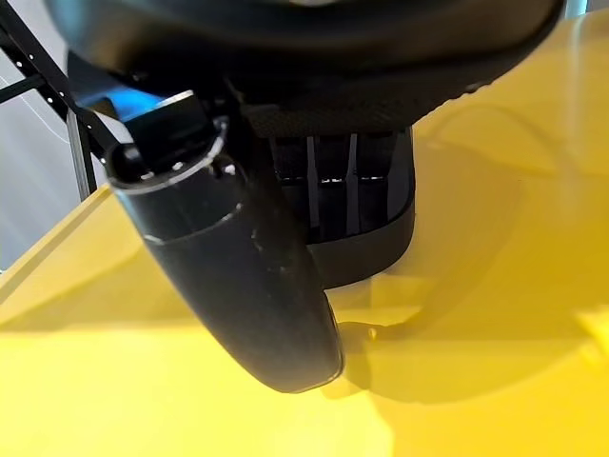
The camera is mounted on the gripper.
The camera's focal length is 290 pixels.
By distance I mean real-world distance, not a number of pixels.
As the crow flies, the point at (539, 342) to the point at (395, 426) is 6.3 cm.
Of the point at (281, 289) and the point at (38, 256), the camera is farther from the point at (38, 256).
Along the optical axis, the point at (395, 426) is offset behind the point at (238, 188) by 3.6 cm.
Along the camera's viewing axis, the point at (520, 393) is 9.7 cm out.
The point at (539, 342) sits 10.7 cm from the camera.
The distance from the point at (238, 188) to the point at (520, 393) is 11.5 cm.
The distance from the camera to the point at (213, 189) is 6.1 cm.
